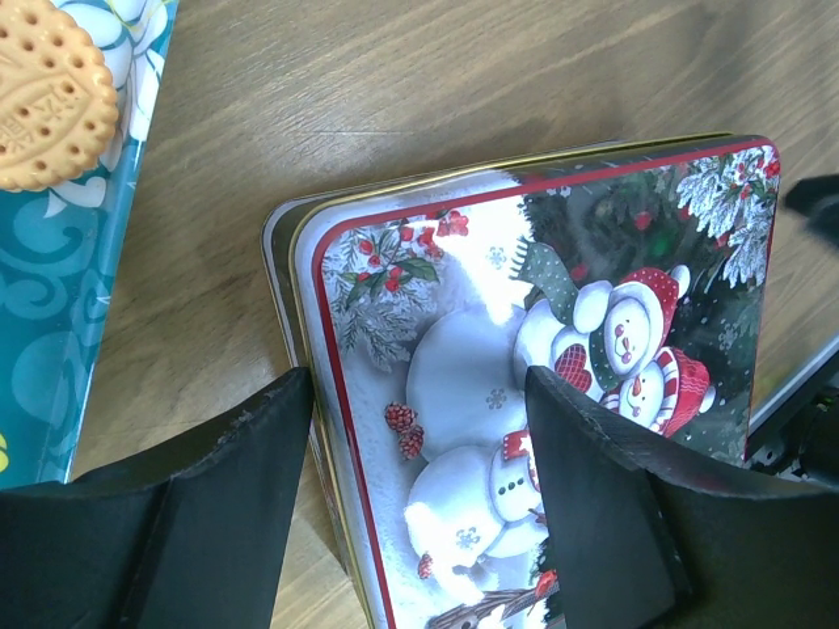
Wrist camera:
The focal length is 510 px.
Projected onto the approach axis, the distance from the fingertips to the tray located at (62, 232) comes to 25 mm.
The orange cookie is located 113 mm from the end effector's fingertips.
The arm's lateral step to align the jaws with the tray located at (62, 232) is 99 mm left.
